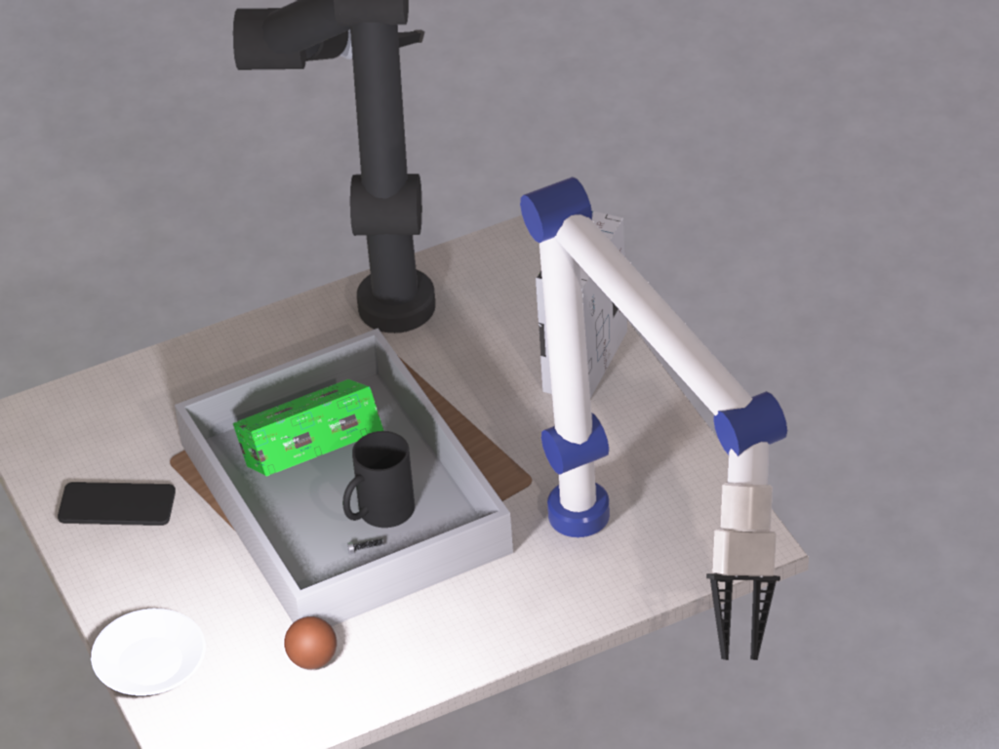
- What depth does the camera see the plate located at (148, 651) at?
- 4.09m
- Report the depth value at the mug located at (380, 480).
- 4.16m
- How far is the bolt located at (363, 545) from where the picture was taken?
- 4.19m
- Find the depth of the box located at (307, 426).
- 4.24m
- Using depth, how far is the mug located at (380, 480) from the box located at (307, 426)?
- 0.15m
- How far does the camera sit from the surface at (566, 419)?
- 4.07m
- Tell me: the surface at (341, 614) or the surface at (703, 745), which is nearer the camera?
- the surface at (341, 614)
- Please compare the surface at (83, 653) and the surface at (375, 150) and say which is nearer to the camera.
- the surface at (375, 150)
